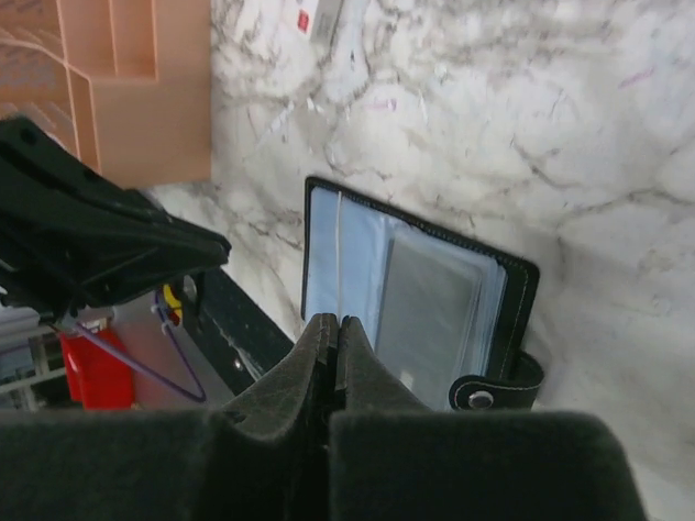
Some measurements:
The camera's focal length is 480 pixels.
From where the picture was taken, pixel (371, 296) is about 27 cm away.
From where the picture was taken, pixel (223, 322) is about 46 cm away.
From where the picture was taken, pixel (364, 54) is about 25 cm away.
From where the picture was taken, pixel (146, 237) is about 25 cm away.
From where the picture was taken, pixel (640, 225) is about 16 cm away.
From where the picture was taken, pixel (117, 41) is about 35 cm away.
